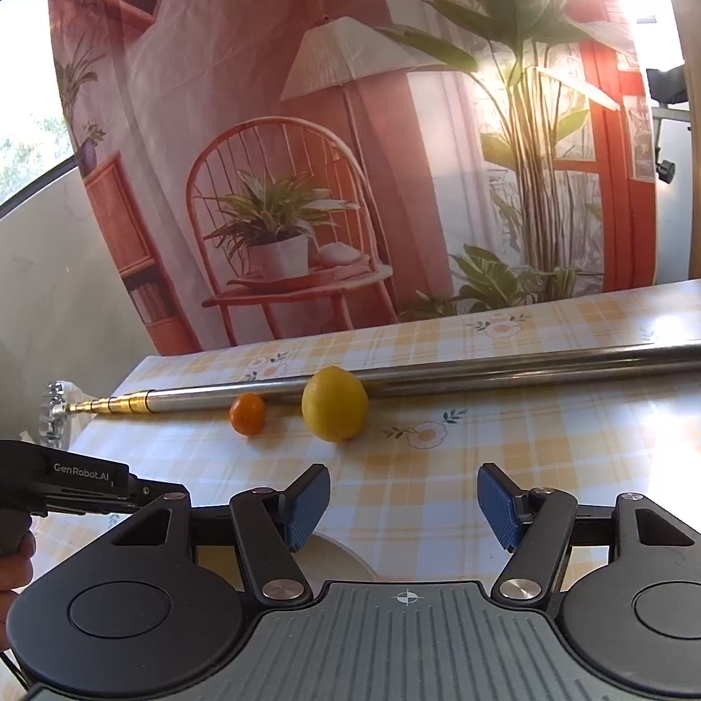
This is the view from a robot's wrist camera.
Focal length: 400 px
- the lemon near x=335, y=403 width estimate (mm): 54
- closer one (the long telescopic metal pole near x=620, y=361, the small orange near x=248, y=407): long telescopic metal pole
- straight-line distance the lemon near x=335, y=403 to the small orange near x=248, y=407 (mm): 105
